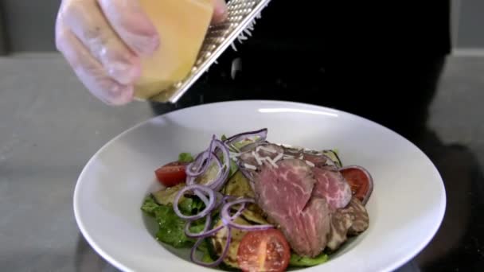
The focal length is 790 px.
longest extent of the red onion ring near 212,231: 4.4 centimetres
the sliced beef near 294,204 grasp width: 4.1 centimetres
the red onion ring near 212,231 z distance from camera: 55.0 centimetres
